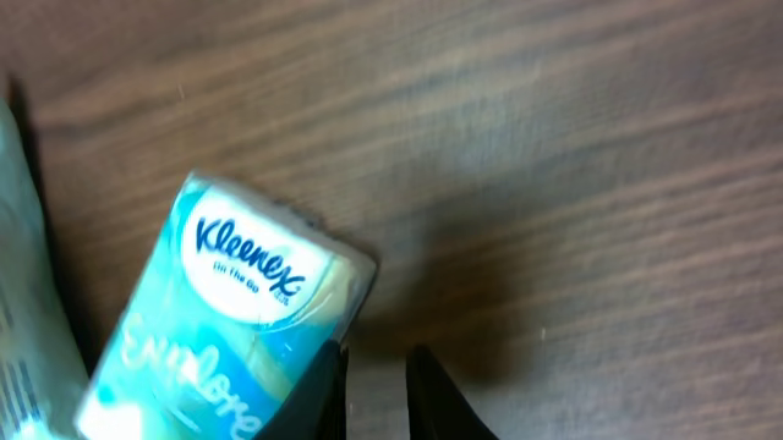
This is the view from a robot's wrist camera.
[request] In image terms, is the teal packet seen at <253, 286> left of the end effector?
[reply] Yes.
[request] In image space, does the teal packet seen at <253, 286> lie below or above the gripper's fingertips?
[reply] Above.
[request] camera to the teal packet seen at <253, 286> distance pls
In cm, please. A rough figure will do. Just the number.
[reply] 9
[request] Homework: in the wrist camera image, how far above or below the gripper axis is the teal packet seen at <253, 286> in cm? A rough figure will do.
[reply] 2 up
